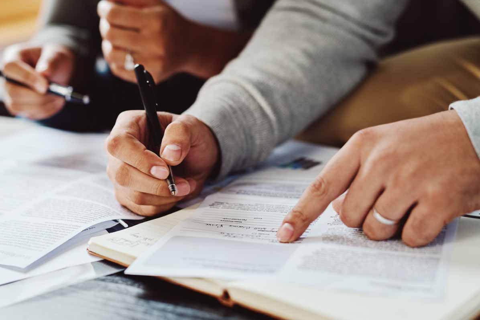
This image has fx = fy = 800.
From this vantage point, how far off is the black ballpoint pen at (152, 117) (mm)? Just the number. Answer: 699
Straight-line distance, the printed document at (306, 259) to the black ballpoint pen at (152, 117) (mm)? Just the number. Answer: 200
How far away does the pen clip at (152, 88) sit from the point where this was shot (mm)? Just the number. Answer: 706
distance from camera to the printed document at (306, 259) (mm)? Just the number. Answer: 576
I want to know how far the white paper form at (240, 222) is from the camera. (in mm) Just the number. Answer: 651
